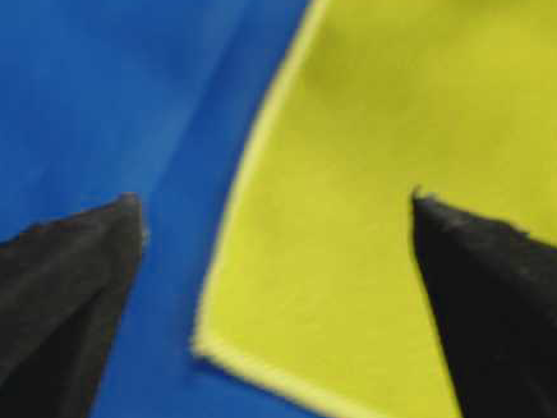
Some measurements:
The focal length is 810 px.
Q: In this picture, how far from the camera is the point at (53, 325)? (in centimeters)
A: The distance from the camera to the point at (53, 325) is 11.7 cm.
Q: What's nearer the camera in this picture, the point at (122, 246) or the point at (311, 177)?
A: Checking the point at (122, 246) against the point at (311, 177), the one with less depth is the point at (122, 246).
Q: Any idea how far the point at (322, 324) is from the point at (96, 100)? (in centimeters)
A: distance from the point at (322, 324) to the point at (96, 100) is roughly 12.0 cm
